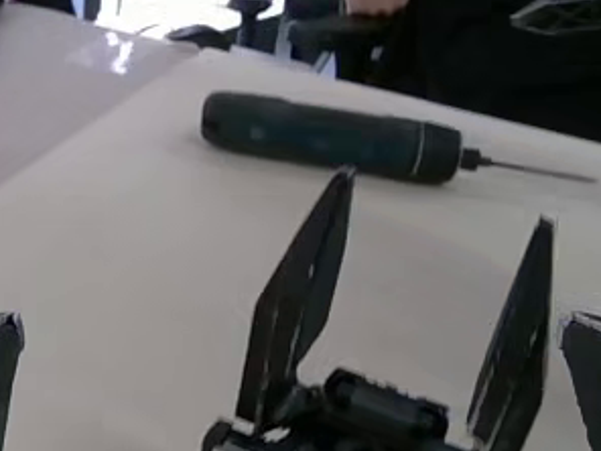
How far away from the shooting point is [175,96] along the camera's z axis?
619 mm

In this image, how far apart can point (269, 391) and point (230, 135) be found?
1.143 ft

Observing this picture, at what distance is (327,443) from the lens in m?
0.222

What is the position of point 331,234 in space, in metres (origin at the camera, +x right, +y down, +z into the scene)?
(0.007, 0.002, 0.193)

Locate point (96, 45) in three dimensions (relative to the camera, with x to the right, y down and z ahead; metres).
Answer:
(-0.179, -0.155, 0.699)

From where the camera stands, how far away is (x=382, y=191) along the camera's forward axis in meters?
0.531

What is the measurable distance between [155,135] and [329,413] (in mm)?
353

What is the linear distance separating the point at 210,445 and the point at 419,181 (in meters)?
0.368

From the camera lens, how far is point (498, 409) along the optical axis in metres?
0.188

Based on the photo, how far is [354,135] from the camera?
54.5 centimetres

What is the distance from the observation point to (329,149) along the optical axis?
543 mm

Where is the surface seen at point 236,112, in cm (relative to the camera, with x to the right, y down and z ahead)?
(-4.4, -7.4, 53.8)

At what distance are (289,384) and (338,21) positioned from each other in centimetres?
96.7

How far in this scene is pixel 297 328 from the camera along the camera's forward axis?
0.196 meters

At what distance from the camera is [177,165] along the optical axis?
1.669ft

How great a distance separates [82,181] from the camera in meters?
0.465
